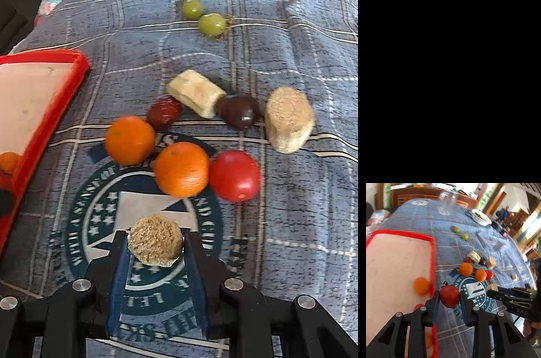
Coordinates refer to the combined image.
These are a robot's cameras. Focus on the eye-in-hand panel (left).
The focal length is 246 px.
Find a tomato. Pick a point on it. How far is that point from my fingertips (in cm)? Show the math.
Where the fingertips would meet: at (157, 242), depth ~ 12.9 cm
Tomato: at (235, 175), depth ~ 13.6 cm
Forward = object depth - fingertip depth = 13.6 - 12.9 = 0.7 cm
Right of the fingertips ~ 4.5 cm
Down from the fingertips ~ -3.6 cm
Straight-line distance = sqrt(forward**2 + right**2 + down**2) = sqrt(0.7**2 + 4.5**2 + (-3.6)**2) = 5.8 cm
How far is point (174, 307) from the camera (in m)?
0.137
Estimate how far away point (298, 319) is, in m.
0.057
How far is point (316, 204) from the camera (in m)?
0.132
